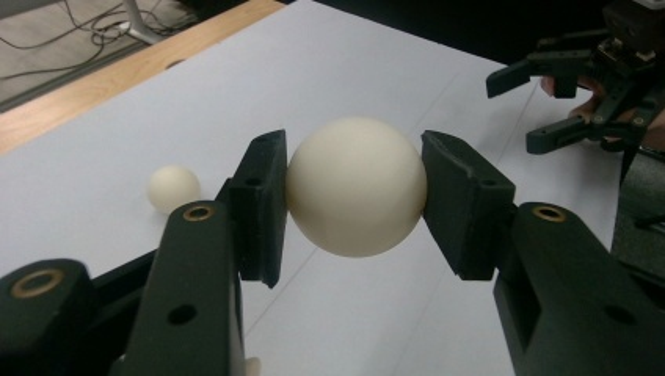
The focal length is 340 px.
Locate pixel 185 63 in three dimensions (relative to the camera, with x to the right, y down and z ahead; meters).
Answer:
(-0.189, -0.161, 0.437)

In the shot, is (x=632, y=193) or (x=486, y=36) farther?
(x=632, y=193)

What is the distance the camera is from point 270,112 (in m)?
0.380

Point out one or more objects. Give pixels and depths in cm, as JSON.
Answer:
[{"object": "cream round ball", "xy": [356, 187], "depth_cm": 9.6}]

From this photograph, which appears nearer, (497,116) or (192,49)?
(497,116)

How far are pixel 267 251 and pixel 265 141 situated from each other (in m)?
0.037

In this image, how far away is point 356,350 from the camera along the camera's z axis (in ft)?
0.731

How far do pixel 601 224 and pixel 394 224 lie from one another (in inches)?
11.79

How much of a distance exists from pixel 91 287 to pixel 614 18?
0.375 m

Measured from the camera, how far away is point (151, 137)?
345 millimetres

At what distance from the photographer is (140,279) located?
0.251ft

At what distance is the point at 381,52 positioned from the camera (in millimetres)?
479

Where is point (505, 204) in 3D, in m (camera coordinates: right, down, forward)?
(0.042, 0.004, 0.081)

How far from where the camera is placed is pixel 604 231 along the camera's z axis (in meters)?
0.297

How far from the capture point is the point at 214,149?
33.7cm

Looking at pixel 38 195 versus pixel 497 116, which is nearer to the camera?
pixel 38 195

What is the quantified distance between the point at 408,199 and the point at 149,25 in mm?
2268

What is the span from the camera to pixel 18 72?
1.561 meters
